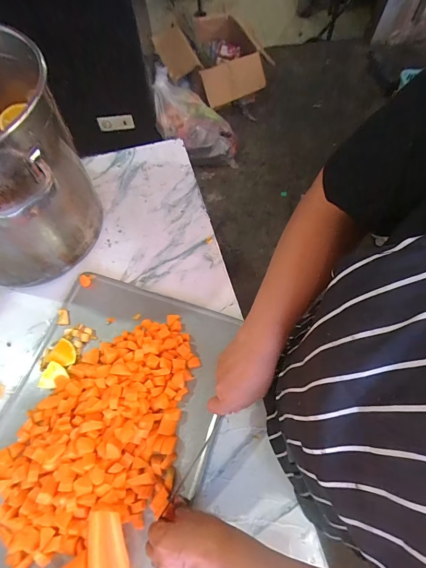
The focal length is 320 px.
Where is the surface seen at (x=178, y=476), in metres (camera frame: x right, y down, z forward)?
(-0.051, 0.284, 0.464)

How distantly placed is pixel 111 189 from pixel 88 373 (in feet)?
1.30

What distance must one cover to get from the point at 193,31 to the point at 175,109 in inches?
39.80

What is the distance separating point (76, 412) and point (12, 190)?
0.33 metres

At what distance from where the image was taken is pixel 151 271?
0.61 metres

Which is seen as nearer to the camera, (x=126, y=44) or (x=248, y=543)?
(x=248, y=543)

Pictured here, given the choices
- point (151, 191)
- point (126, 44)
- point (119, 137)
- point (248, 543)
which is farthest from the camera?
point (119, 137)

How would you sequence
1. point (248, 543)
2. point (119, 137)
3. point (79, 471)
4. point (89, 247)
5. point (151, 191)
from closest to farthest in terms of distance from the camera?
point (248, 543) < point (79, 471) < point (89, 247) < point (151, 191) < point (119, 137)

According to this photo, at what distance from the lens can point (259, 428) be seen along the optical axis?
49.1 centimetres

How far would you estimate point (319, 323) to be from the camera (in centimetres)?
25.8

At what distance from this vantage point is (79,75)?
1302mm

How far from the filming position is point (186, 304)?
57.5cm

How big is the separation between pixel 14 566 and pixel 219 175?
1528 mm

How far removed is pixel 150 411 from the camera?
48.7 centimetres

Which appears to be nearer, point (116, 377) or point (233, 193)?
point (116, 377)

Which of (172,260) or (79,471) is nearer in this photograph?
(79,471)

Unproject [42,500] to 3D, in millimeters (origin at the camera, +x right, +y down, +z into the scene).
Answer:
(-233, 296, 431)

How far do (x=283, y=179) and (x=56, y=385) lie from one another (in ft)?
4.63

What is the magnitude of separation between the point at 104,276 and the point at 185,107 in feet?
3.79

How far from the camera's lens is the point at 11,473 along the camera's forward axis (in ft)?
1.50

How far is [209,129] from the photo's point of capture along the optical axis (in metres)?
1.48

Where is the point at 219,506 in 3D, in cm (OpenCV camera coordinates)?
(0.9, 31.8, 45.0)

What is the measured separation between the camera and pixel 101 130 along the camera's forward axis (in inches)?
58.95
